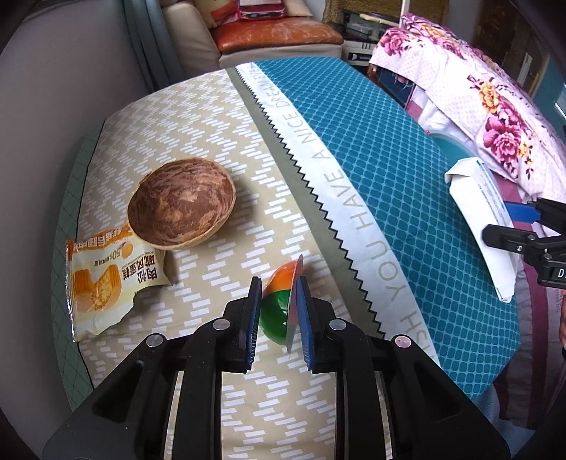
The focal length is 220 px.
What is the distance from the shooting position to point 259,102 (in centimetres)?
27.4

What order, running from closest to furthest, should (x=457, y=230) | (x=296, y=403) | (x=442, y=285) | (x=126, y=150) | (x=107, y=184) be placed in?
(x=296, y=403) → (x=442, y=285) → (x=457, y=230) → (x=107, y=184) → (x=126, y=150)

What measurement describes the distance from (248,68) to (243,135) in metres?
0.214

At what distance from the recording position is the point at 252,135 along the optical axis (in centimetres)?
24.3

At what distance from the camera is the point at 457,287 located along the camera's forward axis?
0.514 ft

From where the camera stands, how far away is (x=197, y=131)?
0.253 m

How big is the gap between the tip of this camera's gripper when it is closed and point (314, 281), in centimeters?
4.9

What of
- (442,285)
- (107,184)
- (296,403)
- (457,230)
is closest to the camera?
(296,403)

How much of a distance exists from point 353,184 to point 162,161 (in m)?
0.224

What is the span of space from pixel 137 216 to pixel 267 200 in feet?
0.402

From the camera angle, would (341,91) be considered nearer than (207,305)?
No

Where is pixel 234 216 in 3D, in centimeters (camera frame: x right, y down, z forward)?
(-3.9, -1.3, 19.7)

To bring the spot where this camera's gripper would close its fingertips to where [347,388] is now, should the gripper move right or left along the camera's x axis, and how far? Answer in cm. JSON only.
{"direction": "right", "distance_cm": 1.9}

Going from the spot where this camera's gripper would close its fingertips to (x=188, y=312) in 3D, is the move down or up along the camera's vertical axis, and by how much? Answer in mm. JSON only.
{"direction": "down", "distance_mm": 33}

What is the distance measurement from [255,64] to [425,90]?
1.673ft

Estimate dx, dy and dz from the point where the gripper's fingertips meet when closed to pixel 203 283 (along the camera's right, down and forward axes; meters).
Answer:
(-0.060, 0.010, 0.040)

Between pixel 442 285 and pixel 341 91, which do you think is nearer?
pixel 442 285

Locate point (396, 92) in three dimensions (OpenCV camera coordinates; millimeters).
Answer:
(436, -501, 586)

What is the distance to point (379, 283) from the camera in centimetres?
16.5

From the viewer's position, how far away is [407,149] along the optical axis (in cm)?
23.2

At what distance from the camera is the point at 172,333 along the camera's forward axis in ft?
0.501

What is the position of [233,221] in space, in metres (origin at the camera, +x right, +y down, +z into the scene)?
(-0.039, -0.008, 0.194)

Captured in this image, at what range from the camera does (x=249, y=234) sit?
0.617 feet

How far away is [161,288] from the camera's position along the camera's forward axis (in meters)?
0.168

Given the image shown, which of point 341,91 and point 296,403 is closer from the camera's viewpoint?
point 296,403

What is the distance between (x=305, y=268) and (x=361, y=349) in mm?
114

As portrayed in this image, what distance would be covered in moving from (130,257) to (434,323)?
27.7cm
